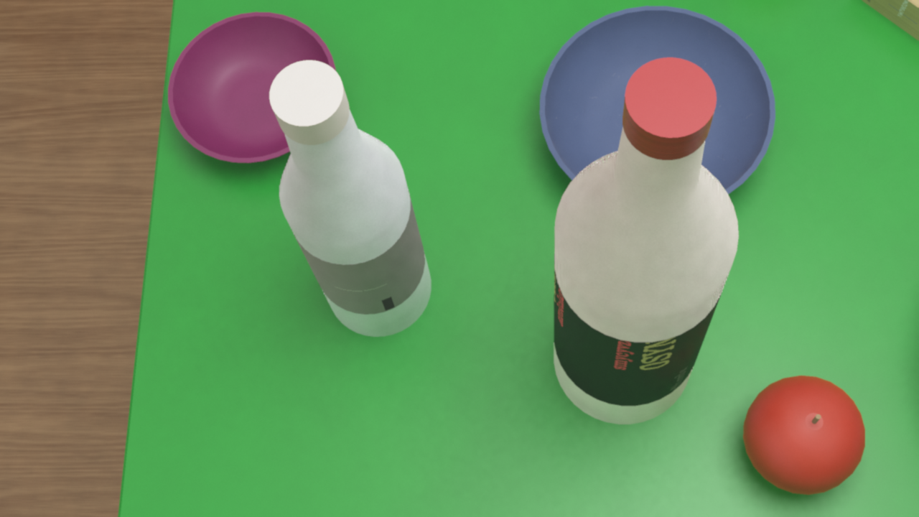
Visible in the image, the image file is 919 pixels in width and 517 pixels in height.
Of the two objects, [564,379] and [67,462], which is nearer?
[564,379]

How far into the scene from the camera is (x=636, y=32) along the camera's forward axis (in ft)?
2.444

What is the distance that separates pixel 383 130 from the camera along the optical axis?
75.5cm

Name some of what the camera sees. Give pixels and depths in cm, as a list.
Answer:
- bottle [642, 252]: 48.2 cm

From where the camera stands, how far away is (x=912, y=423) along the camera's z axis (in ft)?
2.198

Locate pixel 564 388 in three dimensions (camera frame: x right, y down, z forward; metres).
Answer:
(0.057, 0.071, 0.683)

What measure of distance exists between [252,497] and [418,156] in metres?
0.220

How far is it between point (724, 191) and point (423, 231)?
0.814 ft

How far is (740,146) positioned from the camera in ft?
2.365

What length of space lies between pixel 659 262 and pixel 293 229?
0.188m

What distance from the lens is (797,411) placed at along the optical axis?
0.621 meters

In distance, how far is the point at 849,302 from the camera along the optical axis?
69.7 centimetres

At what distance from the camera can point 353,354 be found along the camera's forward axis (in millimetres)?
705

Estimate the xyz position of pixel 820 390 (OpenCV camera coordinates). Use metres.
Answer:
(0.181, 0.066, 0.628)

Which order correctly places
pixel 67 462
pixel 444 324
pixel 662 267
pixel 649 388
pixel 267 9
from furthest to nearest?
pixel 67 462
pixel 267 9
pixel 444 324
pixel 649 388
pixel 662 267

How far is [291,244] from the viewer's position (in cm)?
73.2

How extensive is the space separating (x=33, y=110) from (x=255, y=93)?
1134mm
